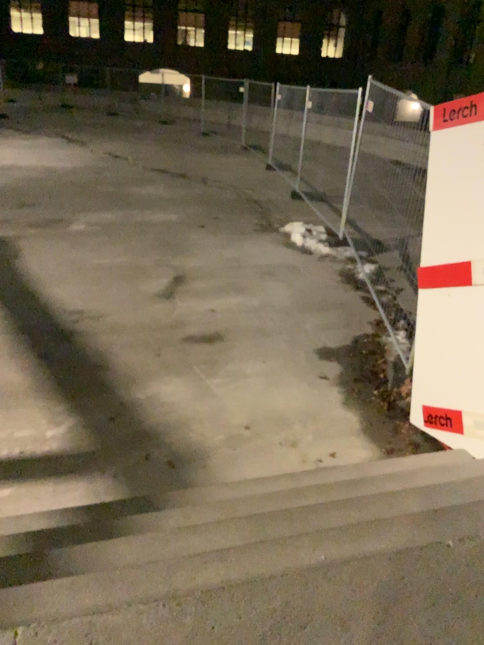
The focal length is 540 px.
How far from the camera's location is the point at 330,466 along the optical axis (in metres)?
3.23

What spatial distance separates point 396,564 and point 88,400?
2633mm

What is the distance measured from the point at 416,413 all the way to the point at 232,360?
1.53 m

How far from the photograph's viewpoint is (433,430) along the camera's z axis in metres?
3.54

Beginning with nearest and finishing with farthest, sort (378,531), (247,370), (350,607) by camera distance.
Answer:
(350,607)
(378,531)
(247,370)

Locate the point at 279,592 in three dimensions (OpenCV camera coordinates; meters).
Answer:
(0.11, 0.82, 1.60)

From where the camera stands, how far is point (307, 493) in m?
2.64

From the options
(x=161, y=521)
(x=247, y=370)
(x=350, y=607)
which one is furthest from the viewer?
(x=247, y=370)

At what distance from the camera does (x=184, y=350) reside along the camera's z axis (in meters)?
4.55

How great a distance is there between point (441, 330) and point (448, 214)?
74cm

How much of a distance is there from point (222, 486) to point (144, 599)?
52.7 inches

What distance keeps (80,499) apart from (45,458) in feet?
1.87

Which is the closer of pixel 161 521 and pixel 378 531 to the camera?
pixel 378 531

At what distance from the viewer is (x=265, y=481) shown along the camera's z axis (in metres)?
2.97

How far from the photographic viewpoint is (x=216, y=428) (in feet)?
12.0

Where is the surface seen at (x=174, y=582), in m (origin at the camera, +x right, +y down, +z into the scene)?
(-0.22, 0.86, 1.75)

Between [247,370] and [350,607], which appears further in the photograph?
[247,370]

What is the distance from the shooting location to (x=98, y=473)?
10.3 ft

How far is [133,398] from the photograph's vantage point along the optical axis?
3891mm

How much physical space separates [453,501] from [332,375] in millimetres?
2080

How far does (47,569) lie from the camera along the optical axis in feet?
6.40

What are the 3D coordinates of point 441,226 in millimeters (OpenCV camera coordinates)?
(1260, -559, 3408)
